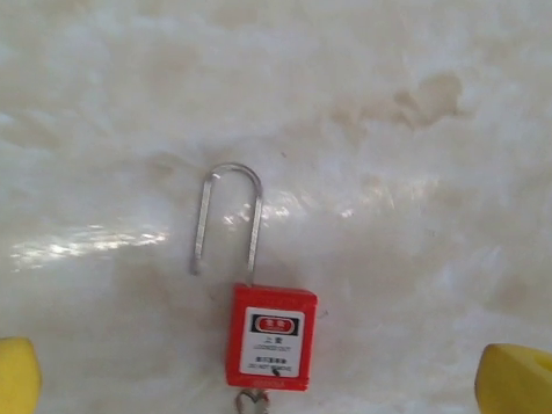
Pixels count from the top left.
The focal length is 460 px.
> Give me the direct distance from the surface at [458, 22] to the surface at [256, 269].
17.3 centimeters
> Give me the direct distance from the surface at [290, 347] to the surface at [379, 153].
10.9 centimeters
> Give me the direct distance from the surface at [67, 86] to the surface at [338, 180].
14.2 centimeters
